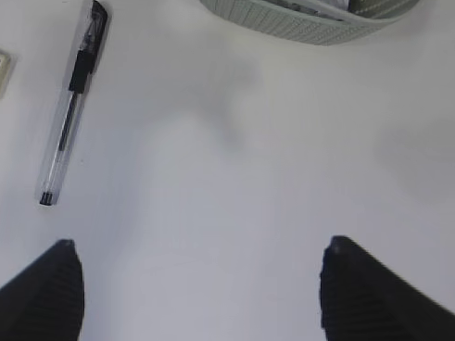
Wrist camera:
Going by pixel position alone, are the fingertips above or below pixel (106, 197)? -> In the picture, the fingertips are below pixel (106, 197).
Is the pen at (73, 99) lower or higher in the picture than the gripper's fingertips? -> The pen at (73, 99) is higher in the picture.
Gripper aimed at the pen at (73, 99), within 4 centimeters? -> no
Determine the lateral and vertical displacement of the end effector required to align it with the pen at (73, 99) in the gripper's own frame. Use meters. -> Shift 0.087 meters left and 0.025 meters down.
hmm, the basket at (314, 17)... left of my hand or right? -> Right, as far as I can tell.
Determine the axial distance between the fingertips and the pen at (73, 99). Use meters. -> Estimated 0.217 meters.
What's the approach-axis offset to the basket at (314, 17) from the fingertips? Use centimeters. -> That'd be 17.9 centimeters.
